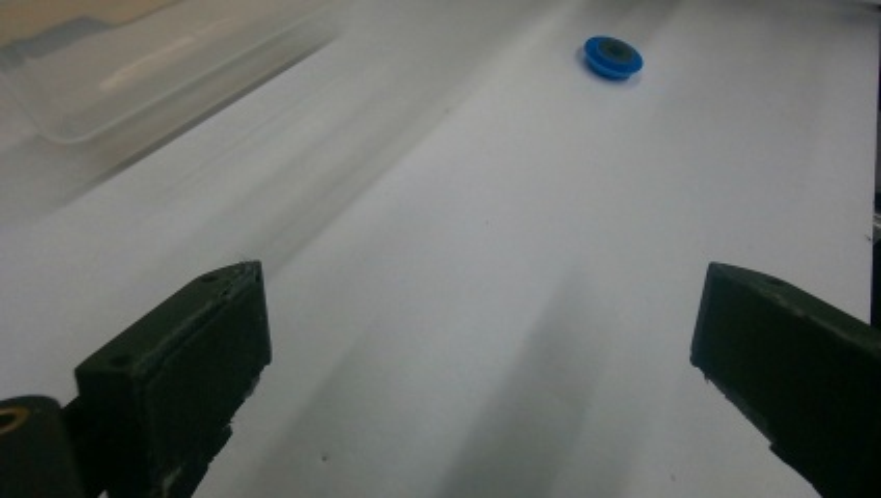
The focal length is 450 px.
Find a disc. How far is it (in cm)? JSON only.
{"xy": [611, 57], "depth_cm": 21.3}
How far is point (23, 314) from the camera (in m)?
0.119
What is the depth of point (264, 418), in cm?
11.5
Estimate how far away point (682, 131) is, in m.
0.202
